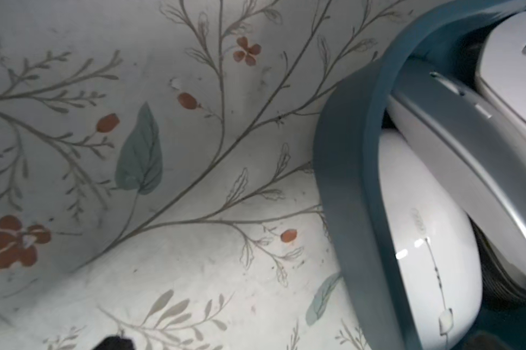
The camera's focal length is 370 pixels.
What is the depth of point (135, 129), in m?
0.14
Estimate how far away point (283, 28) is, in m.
0.17
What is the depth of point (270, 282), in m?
0.16
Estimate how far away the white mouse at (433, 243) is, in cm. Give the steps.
True span ≈ 8.1 cm
Opposite edges: (403, 138), (461, 337)
Apparent span = √((461 − 403)² + (337 − 138)²) = 207 px
Distance from the camera = focal length × true span / apparent span = 370 × 8.1 / 207 = 14.5 cm
